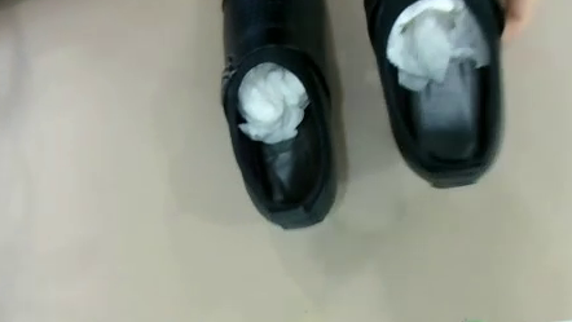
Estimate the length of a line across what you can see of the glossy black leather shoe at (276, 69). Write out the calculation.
Actual span ≈ 7.2 cm
Edge pixels: (224, 73), (324, 67)
Span in the image = √((324 - 224)² + (73 - 67)²) = 100 px
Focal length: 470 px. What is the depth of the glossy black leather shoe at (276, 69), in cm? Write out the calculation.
Distance = focal length · actual span / span in the image = 470 · 7.2 / 100 = 33.8 cm
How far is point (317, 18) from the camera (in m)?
0.353
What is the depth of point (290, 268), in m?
0.419
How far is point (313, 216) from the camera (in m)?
0.333
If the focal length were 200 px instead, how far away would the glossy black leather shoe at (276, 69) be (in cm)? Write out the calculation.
Distance = focal length · actual span / span in the image = 200 · 7.2 / 100 = 14.4 cm
